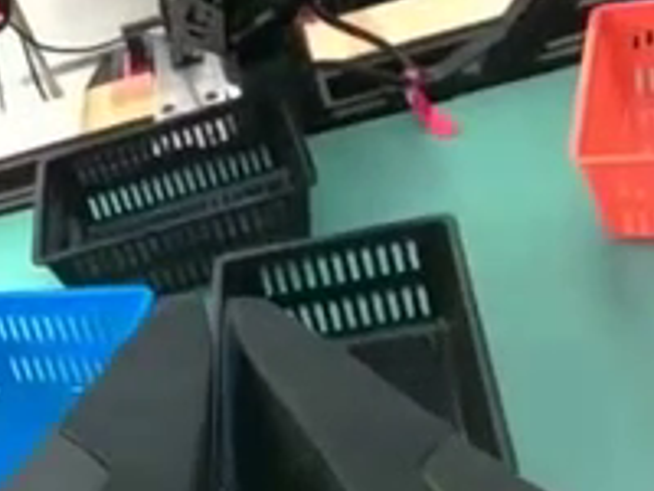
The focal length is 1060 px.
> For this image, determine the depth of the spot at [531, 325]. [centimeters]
Depth: 50.6 cm.
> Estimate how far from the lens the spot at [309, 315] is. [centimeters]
It's roughly 51.8 cm from the lens.
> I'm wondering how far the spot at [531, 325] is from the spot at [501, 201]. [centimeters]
roughly 9.6 cm
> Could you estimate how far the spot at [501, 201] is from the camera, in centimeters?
Maybe 58.3 cm.
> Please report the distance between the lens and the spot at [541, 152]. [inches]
I'd say 24.0 in.
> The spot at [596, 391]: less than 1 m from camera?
yes
